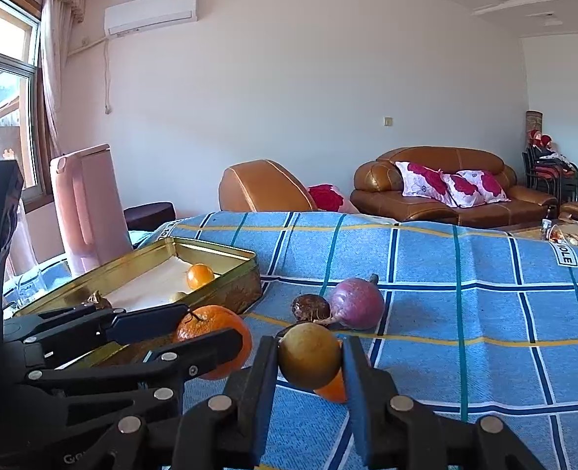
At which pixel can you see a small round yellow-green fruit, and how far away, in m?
(310, 357), 0.106 m

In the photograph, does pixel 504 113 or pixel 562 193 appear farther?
pixel 504 113

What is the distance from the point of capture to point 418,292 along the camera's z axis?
0.304 meters

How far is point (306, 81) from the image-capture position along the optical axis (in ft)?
7.994

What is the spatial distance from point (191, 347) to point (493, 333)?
257 mm

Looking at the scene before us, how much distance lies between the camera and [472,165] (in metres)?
2.652

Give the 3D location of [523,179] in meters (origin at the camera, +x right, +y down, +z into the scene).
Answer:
(3.167, -0.867, 3.172)

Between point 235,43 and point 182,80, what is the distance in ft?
1.806

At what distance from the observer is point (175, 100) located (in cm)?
222.8

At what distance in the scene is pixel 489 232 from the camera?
1.047 ft

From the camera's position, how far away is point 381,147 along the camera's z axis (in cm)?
275.3

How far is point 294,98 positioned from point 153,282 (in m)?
2.420

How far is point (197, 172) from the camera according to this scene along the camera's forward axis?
245.1 centimetres

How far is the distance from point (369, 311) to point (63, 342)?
0.768 feet

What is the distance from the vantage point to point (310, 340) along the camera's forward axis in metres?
0.111

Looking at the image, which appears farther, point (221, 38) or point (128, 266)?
point (221, 38)

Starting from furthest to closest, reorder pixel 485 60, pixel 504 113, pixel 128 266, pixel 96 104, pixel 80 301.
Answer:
pixel 504 113 > pixel 485 60 > pixel 96 104 > pixel 128 266 > pixel 80 301

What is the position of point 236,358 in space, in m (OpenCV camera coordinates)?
(-0.029, 0.066, 0.152)
